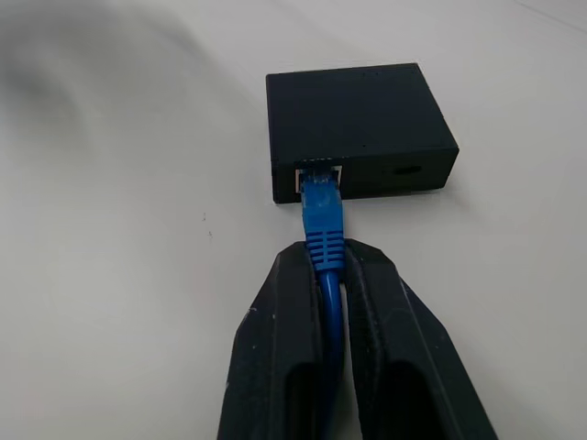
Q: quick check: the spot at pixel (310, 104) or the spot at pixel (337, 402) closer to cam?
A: The spot at pixel (337, 402)
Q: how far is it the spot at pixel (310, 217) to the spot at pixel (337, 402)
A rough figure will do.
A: ~0.04 metres
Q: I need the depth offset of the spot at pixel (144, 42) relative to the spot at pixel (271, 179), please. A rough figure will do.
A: ~0.06 metres
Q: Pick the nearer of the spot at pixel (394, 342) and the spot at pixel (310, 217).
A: The spot at pixel (394, 342)
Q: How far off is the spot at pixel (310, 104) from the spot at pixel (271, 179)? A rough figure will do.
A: ~0.03 metres
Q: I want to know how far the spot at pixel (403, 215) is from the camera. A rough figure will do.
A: ~0.11 metres
